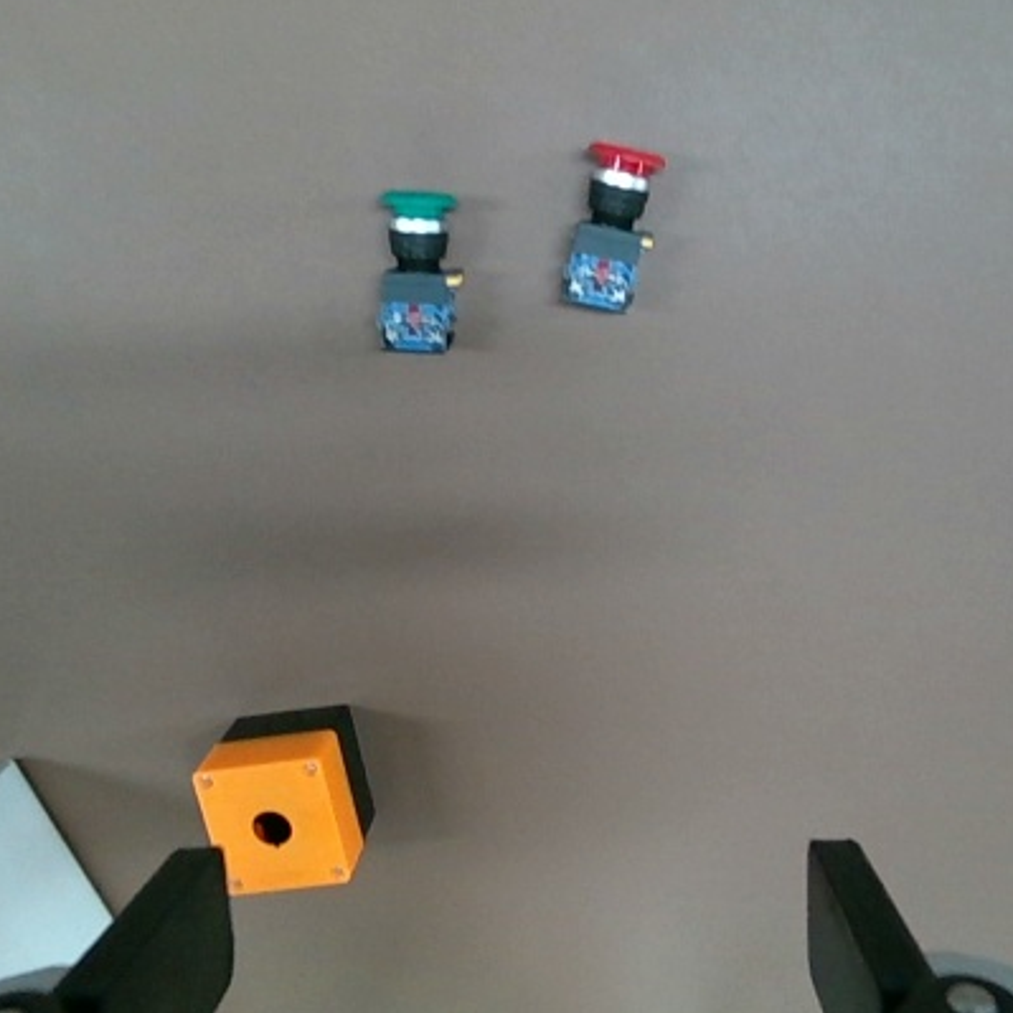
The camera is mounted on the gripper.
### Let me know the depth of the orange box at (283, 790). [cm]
52.9

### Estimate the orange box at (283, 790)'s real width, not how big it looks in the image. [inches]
3.5

